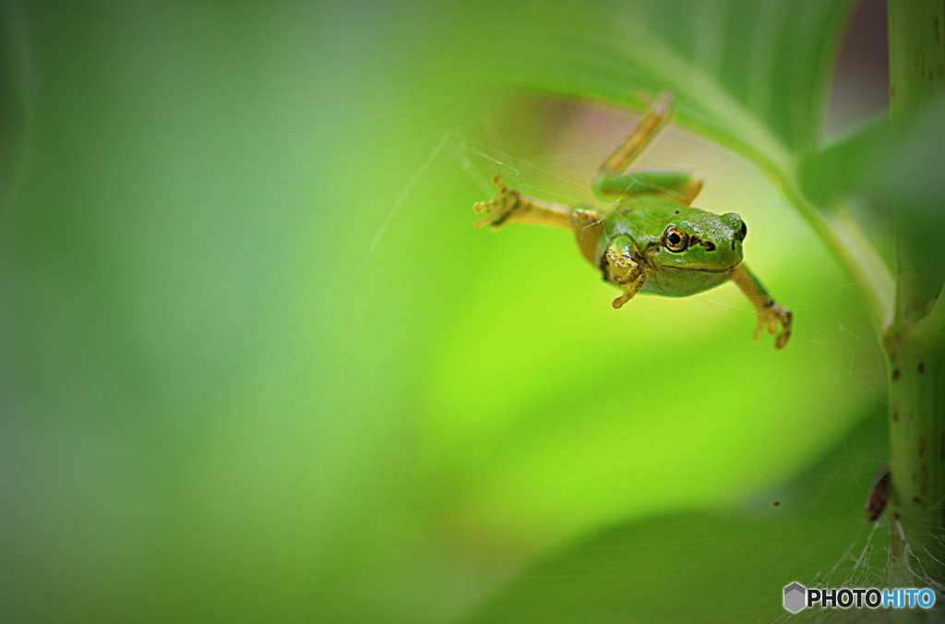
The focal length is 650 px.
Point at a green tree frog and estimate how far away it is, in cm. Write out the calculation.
Location: (648, 229)
Edge pixels: (496, 178), (790, 314)
Apparent size = √((790 − 496)² + (314 − 178)²) = 324 px
Physical size ≈ 3.3 cm
Distance = focal length × physical size / apparent size = 650 × 3.3 / 324 = 6.6 cm
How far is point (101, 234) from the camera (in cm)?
8.2
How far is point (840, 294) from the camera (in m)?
0.071
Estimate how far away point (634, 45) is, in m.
0.085
